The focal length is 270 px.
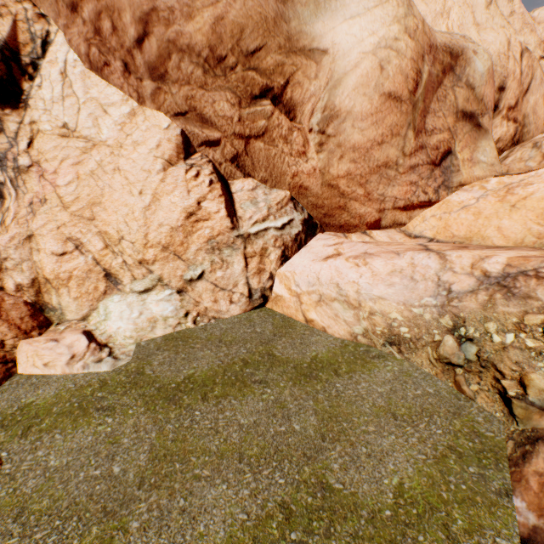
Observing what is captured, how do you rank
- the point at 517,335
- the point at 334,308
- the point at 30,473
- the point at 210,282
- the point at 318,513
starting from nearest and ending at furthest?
the point at 318,513
the point at 30,473
the point at 517,335
the point at 334,308
the point at 210,282

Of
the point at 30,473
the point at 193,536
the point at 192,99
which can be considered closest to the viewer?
the point at 193,536

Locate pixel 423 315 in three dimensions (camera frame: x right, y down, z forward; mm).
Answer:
(3484, 1005, 6246)

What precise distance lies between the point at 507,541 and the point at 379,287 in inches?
190

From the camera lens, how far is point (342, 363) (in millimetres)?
6672

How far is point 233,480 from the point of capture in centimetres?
418

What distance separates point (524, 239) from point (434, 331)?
402 centimetres

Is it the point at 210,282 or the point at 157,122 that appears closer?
the point at 210,282

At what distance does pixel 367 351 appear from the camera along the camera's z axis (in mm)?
6957

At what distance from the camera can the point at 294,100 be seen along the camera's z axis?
8.62 meters

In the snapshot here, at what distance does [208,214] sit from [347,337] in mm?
5482

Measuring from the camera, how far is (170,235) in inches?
320

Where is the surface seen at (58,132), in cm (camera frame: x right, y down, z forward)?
(-703, -460, 895)

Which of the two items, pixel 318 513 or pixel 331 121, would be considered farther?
pixel 331 121

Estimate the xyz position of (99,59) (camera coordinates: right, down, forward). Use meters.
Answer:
(-5.71, -7.03, 8.98)

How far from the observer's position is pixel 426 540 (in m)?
3.61

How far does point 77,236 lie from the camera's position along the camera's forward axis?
7926 mm

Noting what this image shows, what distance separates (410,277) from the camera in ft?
23.6

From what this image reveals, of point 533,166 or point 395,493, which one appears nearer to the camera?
point 395,493

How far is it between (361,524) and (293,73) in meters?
10.8

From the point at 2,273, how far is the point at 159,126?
6260mm

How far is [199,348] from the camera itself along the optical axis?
6805 mm

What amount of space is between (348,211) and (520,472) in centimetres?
805
